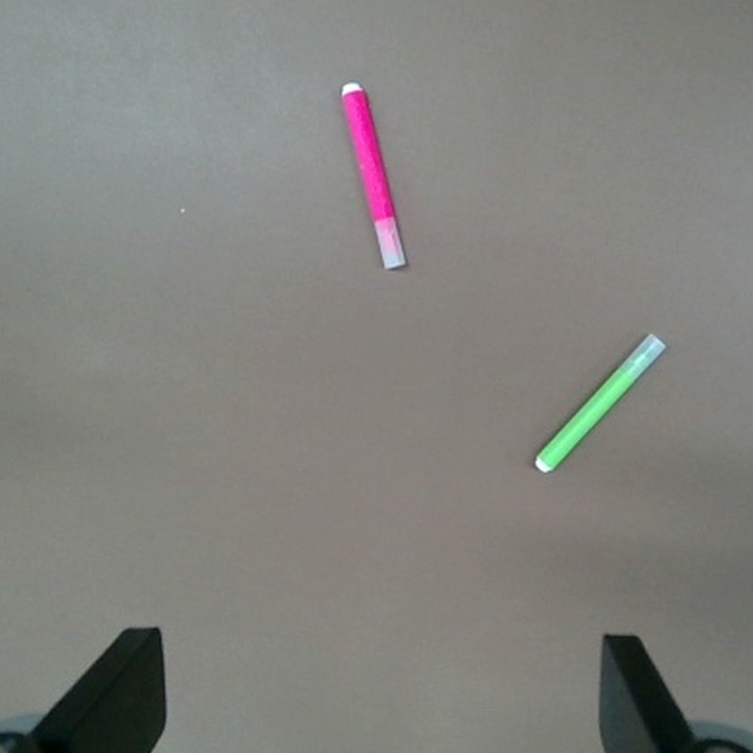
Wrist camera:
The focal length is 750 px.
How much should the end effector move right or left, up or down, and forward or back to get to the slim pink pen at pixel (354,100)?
4.6 centimetres to the left, then 21.5 centimetres up, then 39.1 centimetres forward
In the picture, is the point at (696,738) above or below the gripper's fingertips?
below
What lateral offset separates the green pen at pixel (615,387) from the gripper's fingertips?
14.5 centimetres to the right
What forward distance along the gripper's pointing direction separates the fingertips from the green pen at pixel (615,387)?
39.0 centimetres
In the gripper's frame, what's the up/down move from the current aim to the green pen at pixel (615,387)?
1.0 centimetres up
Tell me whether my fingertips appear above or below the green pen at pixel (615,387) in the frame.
below
